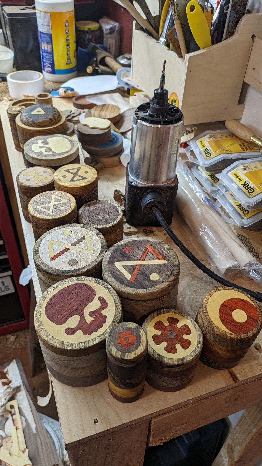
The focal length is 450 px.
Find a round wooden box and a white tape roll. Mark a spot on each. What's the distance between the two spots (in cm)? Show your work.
Round wooden box: pixel (77, 329), depth ≈ 44.4 cm
White tape roll: pixel (25, 83), depth ≈ 100.6 cm
Gap across the image ≈ 46.7 cm
Depth gap = 100.6 - 44.4 = 56.2 cm
Total distance = √(gap across the image² + depth gap²) = √(46.7² + 56.2²) = 73.1 cm
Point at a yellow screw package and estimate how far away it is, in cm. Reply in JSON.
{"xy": [219, 150], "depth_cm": 70.9}
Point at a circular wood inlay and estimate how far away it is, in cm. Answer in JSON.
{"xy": [78, 311], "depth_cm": 45.9}
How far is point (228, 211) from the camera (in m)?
0.67
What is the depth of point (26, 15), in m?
1.09
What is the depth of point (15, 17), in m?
1.09
